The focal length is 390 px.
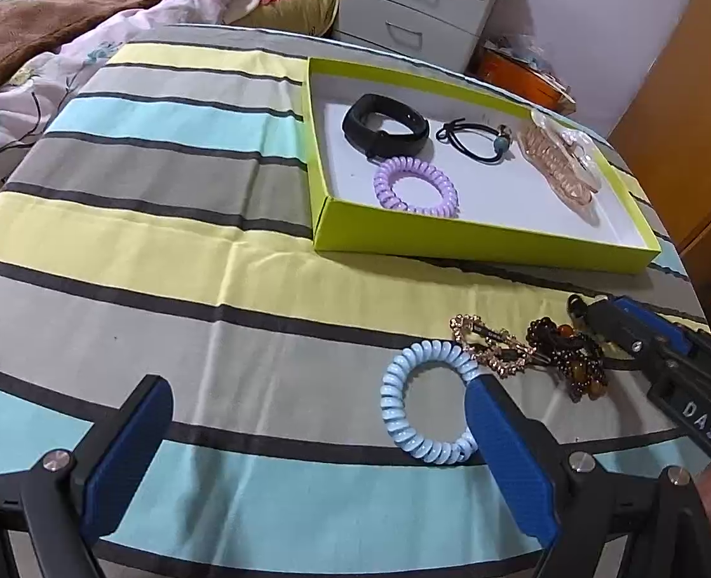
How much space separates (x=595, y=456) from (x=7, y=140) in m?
0.580

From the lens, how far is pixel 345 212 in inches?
6.60

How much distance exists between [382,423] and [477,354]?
6.0 cm

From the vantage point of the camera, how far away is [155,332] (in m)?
0.144

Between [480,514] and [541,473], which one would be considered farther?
[480,514]

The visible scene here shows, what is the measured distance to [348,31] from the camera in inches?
35.93

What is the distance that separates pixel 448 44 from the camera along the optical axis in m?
0.854

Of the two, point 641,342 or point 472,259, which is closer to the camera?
point 641,342

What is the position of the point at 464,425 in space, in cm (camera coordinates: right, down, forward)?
(4.9, 6.0, 16.1)

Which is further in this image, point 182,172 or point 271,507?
point 182,172

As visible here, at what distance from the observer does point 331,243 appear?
7.27 inches

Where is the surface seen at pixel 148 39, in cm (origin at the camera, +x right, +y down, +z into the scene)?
(-18.8, -23.3, 27.2)

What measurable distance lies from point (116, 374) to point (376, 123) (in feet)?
0.750

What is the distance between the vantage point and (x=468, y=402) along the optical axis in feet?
0.389

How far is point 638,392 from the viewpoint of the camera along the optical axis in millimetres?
202

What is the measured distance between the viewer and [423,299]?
190 mm

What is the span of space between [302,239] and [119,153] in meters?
0.123
